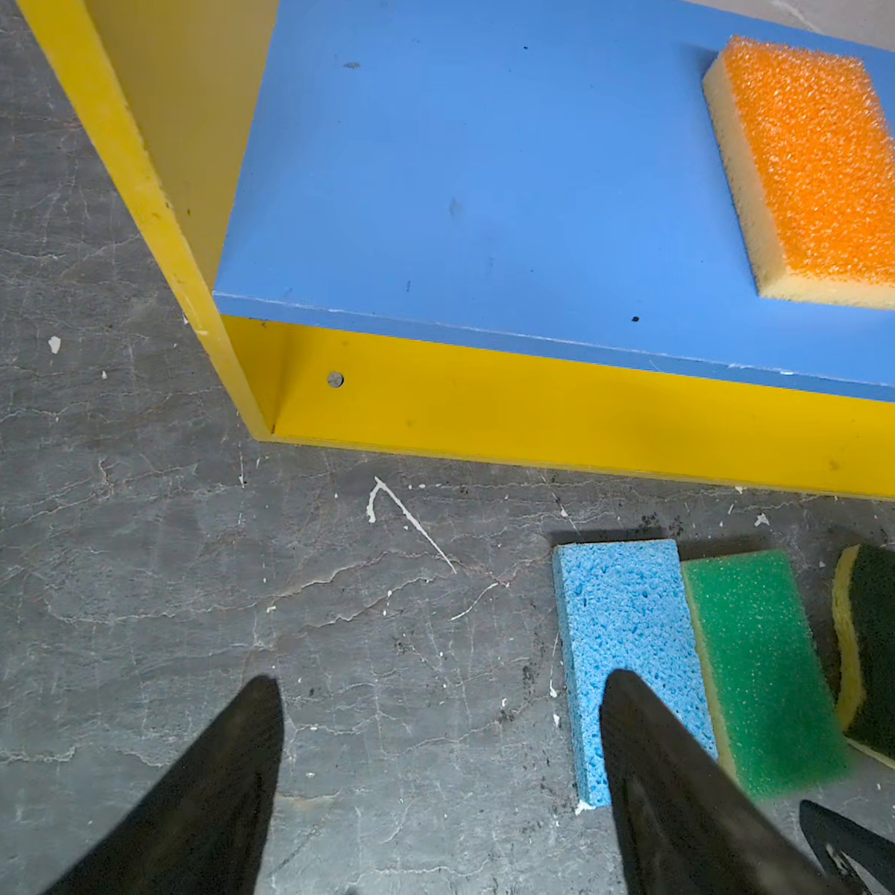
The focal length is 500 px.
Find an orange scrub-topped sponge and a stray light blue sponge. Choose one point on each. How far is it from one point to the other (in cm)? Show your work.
Orange scrub-topped sponge: at (840, 237), depth ≈ 19.3 cm
Stray light blue sponge: at (626, 623), depth ≈ 28.1 cm
Offset across the image ≈ 17.9 cm
Depth offset = 28.1 − 19.3 = 8.8 cm
Distance = √(offset across the image² + depth offset²) = √(17.9² + 8.8²) = 19.9 cm
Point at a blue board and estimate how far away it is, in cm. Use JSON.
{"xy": [481, 194], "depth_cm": 19.6}
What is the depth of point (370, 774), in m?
0.247
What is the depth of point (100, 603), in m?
0.254
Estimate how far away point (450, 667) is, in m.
0.269
